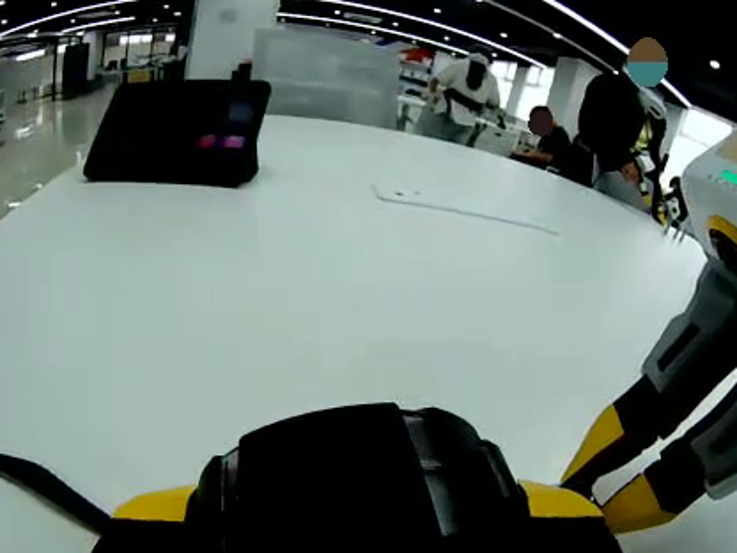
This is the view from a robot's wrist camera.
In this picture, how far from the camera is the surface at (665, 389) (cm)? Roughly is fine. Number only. 12
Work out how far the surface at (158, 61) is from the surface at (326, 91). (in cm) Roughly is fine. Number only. 494
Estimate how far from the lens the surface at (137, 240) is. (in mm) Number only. 281
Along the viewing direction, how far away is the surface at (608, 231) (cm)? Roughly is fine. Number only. 70
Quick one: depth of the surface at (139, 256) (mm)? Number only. 262
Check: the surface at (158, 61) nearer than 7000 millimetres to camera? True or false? True.
